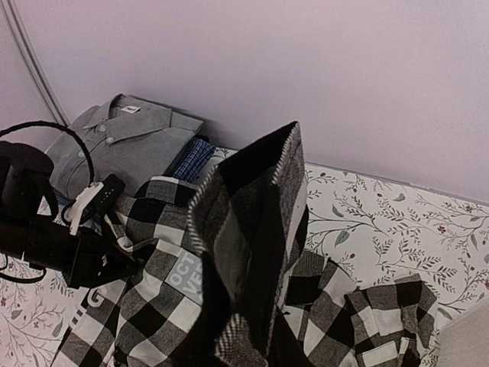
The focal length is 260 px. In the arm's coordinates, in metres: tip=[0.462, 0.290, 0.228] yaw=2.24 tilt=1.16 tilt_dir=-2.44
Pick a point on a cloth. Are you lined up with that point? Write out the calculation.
Cloth: at (199, 151)
Spot straight below the gripper: (263, 352)
Offset right in the image ≈ -0.083 m
Offset up in the image ≈ 0.279 m
Image right, in the arm's axes = (cos(yaw), sin(yaw)) = (cos(2.24), sin(2.24)) = (-0.620, 0.784)
Image up, in the arm's axes = (-sin(yaw), cos(yaw)) = (-0.784, -0.620)
Move = offset right × image right + offset up × image up = -0.083 × (-0.620, 0.784) + 0.279 × (-0.784, -0.620) = (-0.167, -0.238) m
New position = tip + move = (0.462, 0.290) + (-0.167, -0.238) = (0.295, 0.052) m
Length of the move = √((-0.167)² + (-0.238)²) = 0.291 m
Lined up (within 0.02 m)? 0.291 ≥ 0.02, so no
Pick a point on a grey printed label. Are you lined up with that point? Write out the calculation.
Grey printed label: at (184, 277)
Spot straight below the gripper: (263, 352)
Offset right in the image ≈ -0.092 m
Offset up in the image ≈ 0.089 m
Image right, in the arm's axes = (cos(yaw), sin(yaw)) = (cos(2.24), sin(2.24)) = (-0.620, 0.784)
Image up, in the arm's axes = (-sin(yaw), cos(yaw)) = (-0.784, -0.620)
Move = offset right × image right + offset up × image up = -0.092 × (-0.620, 0.784) + 0.089 × (-0.784, -0.620) = (-0.013, -0.127) m
New position = tip + move = (0.462, 0.290) + (-0.013, -0.127) = (0.449, 0.163) m
Length of the move = √((-0.013)² + (-0.127)²) = 0.128 m
Lined up (within 0.02 m)? 0.128 ≥ 0.02, so no
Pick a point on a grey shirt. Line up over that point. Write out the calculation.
Grey shirt: at (134, 137)
Spot straight below the gripper: (263, 352)
Offset right in the image ≈ -0.183 m
Offset up in the image ≈ 0.283 m
Image right, in the arm's axes = (cos(yaw), sin(yaw)) = (cos(2.24), sin(2.24)) = (-0.620, 0.784)
Image up, in the arm's axes = (-sin(yaw), cos(yaw)) = (-0.784, -0.620)
Move = offset right × image right + offset up × image up = -0.183 × (-0.620, 0.784) + 0.283 × (-0.784, -0.620) = (-0.108, -0.319) m
New position = tip + move = (0.462, 0.290) + (-0.108, -0.319) = (0.354, -0.029) m
Length of the move = √((-0.108)² + (-0.319)²) = 0.337 m
Lined up to begin with (within 0.02 m)? 0.337 ≥ 0.02, so no
